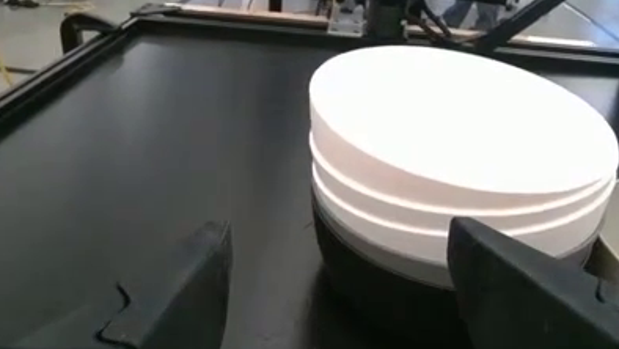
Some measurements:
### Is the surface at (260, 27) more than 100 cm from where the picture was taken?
no

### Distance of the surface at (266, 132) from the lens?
48.9 cm

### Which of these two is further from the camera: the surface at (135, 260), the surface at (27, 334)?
the surface at (135, 260)

